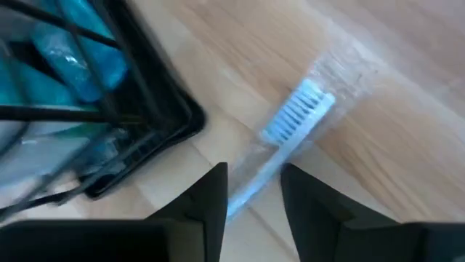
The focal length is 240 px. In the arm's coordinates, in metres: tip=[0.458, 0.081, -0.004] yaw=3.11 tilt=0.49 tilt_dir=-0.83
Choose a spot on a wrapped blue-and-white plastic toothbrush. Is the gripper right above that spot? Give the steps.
Wrapped blue-and-white plastic toothbrush: at (290, 131)
Spot straight below the gripper: (257, 170)
Offset right in the image ≈ 0.015 m
Offset up in the image ≈ 0.018 m
Image right, in the arm's axes = (cos(yaw), sin(yaw)) = (cos(3.11), sin(3.11)) = (-1.000, 0.032)
Image up, in the arm's axes = (-sin(yaw), cos(yaw)) = (-0.032, -1.000)
Move = offset right × image right + offset up × image up = 0.015 × (-1.000, 0.032) + 0.018 × (-0.032, -1.000) = (-0.016, -0.018) m
New position = tip + move = (0.458, 0.081) + (-0.016, -0.018) = (0.442, 0.063) m
Length of the move = √((-0.016)² + (-0.018)²) = 0.024 m
Lined up (within 0.02 m)? 0.024 ≥ 0.02, so no
